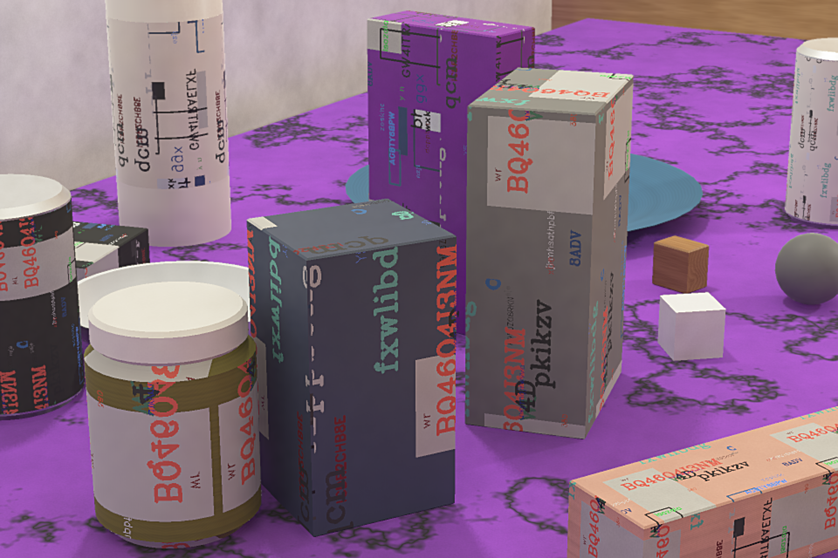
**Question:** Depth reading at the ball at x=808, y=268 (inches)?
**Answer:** 37.8in

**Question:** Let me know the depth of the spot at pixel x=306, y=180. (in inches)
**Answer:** 49.2in

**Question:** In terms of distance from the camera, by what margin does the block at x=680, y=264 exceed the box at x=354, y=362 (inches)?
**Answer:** 12.2in

